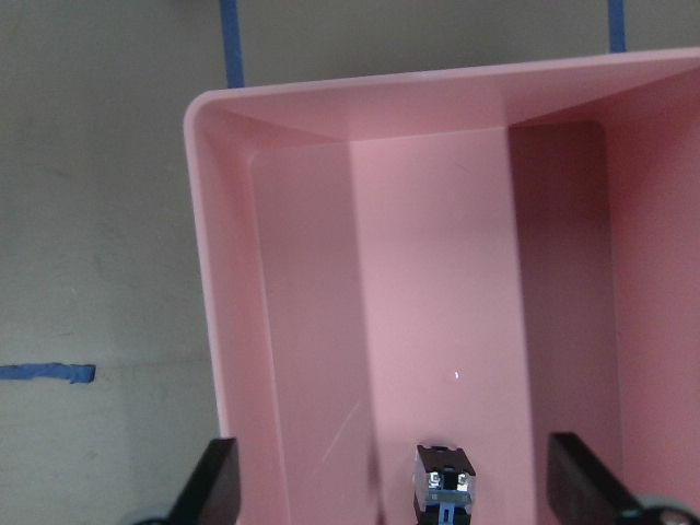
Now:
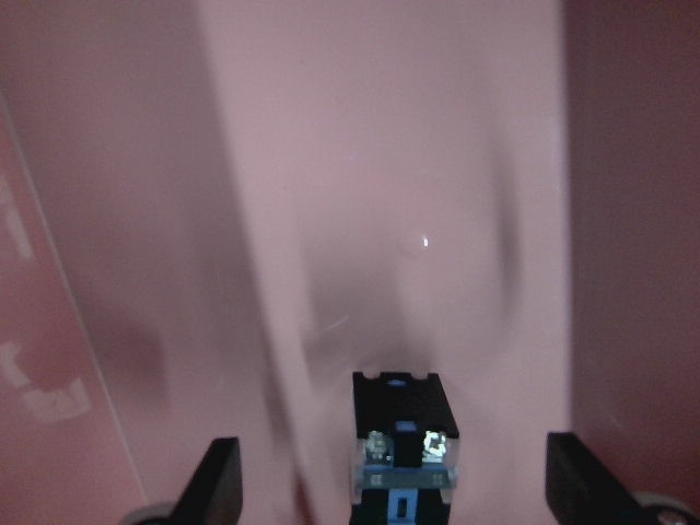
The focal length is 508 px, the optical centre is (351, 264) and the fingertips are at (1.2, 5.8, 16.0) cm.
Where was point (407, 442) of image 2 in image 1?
[450, 476]
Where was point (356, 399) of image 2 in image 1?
[421, 458]
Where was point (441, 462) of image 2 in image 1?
[466, 490]
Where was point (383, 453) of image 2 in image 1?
[437, 482]
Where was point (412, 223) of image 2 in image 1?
[450, 365]
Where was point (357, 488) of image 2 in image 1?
[423, 502]
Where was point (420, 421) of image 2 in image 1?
[456, 466]
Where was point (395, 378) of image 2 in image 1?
[439, 449]
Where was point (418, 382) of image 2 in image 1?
[452, 451]
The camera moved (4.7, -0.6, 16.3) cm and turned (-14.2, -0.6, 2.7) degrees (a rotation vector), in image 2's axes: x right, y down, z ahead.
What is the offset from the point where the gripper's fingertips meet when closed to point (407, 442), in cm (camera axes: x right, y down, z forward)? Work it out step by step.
Match in image 1: (450, 476)
Lens distortion: small
Corrected for the turn = (450, 476) rotated by (14.2, 0.6, -2.7) degrees = (455, 335)
Disparity in y = 335 − 442 = -107 px
Pixels from centre = 335 − 264 = 71 px
Depth = (focal length × move down − pixels from centre × move ahead) ÷ disparity = (508 × (-0.6) − 71 × 16.3) ÷ (-107) = (-304.8 − 1157.3) ÷ (-107) = -1462.1 ÷ (-107) = 13.7 cm
Right of the camera = (x − centre x) × depth ÷ focal length = (407 − 351) × 13.7 ÷ 508 = 1.5 cm
Down from the camera = (y − centre y) × depth ÷ focal length = (442 − 264) × 13.7 ÷ 508 = 4.8 cm
Offset = (right, down, depth) − fingertips = (1.5, 4.8, 13.7) − (1.2, 5.8, 16.0) = (0.3, -1.0, -2.3) cm
If I closed now, would that point be between the fingertips? maybe
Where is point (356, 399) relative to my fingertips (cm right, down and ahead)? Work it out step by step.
Match in image 1: (421, 458)
Lens distortion: small
Corrected for the turn = (421, 458) rotated by (14.2, 0.6, -2.7) degrees = (428, 321)
Disparity in y = 321 − 399 = -78 px
Pixels from centre = 321 − 264 = 57 px
Depth = (focal length × move down − pixels from centre × move ahead) ÷ disparity = (508 × (-0.6) − 57 × 16.3) ÷ (-78) = (-304.8 − 929.1) ÷ (-78) = -1233.9 ÷ (-78) = 15.8 cm
Right of the camera = (x − centre x) × depth ÷ focal length = (356 − 351) × 15.8 ÷ 508 = 0.2 cm
Down from the camera = (y − centre y) × depth ÷ focal length = (399 − 264) × 15.8 ÷ 508 = 4.2 cm
Offset = (right, down, depth) − fingertips = (0.2, 4.2, 15.8) − (1.2, 5.8, 16.0) = (-1.0, -1.6, -0.2) cm
If I closed now, would that point be between the fingertips? maybe
